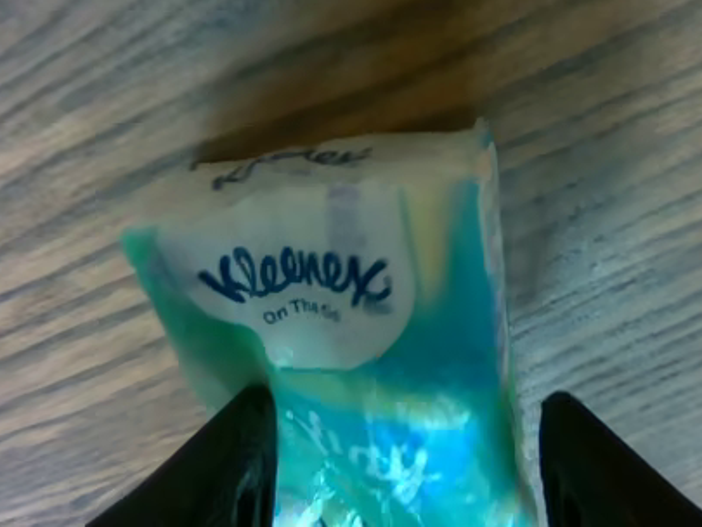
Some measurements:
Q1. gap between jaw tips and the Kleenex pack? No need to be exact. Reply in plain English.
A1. About 4 centimetres from the Kleenex pack.

